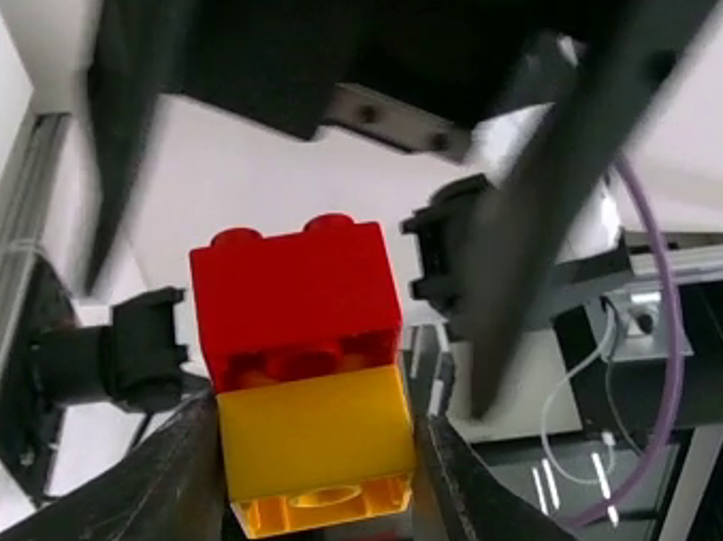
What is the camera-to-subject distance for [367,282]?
135 millimetres

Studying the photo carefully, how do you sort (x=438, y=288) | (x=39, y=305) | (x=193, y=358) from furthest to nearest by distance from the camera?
1. (x=39, y=305)
2. (x=193, y=358)
3. (x=438, y=288)

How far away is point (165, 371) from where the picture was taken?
61.7 centimetres

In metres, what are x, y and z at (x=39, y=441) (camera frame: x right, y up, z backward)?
(-0.254, -0.135, -0.647)

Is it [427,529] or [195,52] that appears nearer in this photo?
[427,529]

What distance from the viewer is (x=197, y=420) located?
0.131m

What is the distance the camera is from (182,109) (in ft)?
2.793

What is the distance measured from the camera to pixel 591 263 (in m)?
0.492

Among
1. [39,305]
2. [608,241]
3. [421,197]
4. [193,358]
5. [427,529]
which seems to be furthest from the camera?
[421,197]

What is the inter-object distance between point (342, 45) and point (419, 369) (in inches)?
33.49

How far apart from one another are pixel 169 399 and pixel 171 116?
34.2 centimetres

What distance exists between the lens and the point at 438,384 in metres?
1.005

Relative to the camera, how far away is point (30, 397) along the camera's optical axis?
647 millimetres

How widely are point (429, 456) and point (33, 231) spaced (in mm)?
663

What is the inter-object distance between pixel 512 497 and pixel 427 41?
0.465 feet

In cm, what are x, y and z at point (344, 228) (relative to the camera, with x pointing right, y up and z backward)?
(-0.3, 0.7, -13.9)

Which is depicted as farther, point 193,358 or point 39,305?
point 39,305

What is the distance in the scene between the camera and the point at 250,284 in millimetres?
134

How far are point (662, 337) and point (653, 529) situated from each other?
16.670 ft

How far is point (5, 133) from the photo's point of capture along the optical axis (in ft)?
2.311

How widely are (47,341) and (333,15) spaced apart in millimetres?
537

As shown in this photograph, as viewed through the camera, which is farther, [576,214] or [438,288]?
[438,288]

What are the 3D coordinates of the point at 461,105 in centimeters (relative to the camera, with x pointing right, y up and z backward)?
(2.6, 4.3, -22.2)
